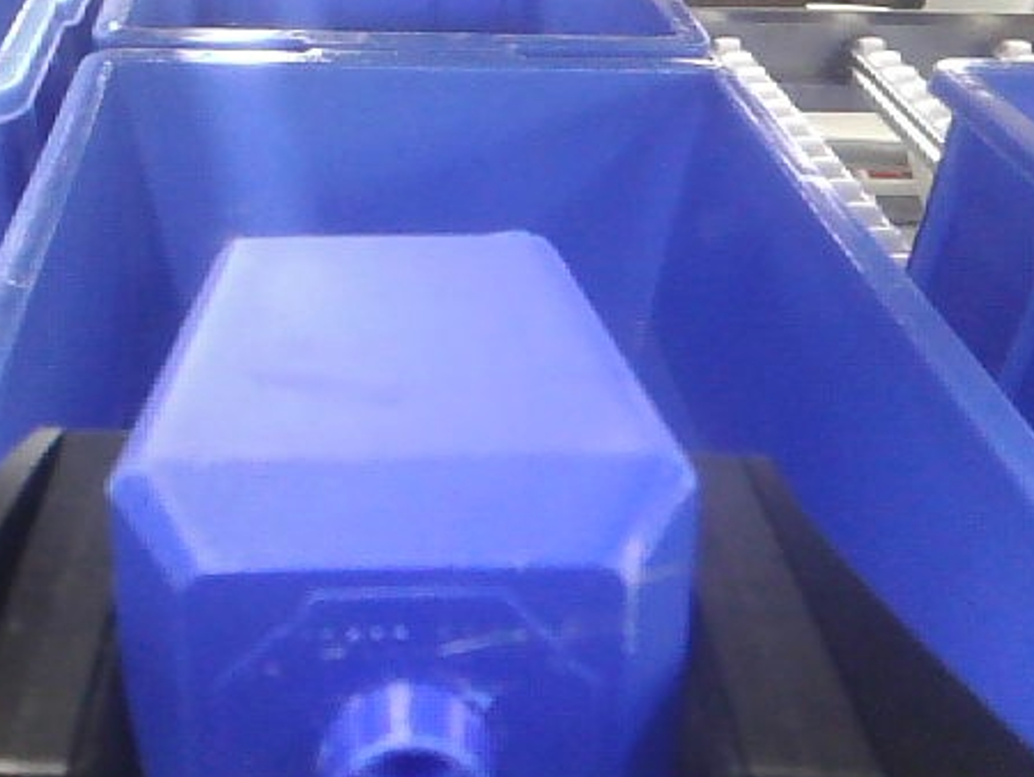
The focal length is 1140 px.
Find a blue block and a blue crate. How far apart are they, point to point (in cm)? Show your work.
Blue block: at (405, 488), depth ≈ 7.8 cm
Blue crate: at (777, 339), depth ≈ 50.8 cm
Gap across the image ≈ 17.9 cm
Depth gap = 50.8 − 7.8 = 43.0 cm
Distance = √(gap across the image² + depth gap²) = √(17.9² + 43.0²) = 46.6 cm
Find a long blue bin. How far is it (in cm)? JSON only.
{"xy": [1023, 254], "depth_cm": 55.0}
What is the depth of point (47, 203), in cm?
46.5
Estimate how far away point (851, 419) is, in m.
0.444
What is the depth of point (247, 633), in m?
0.074
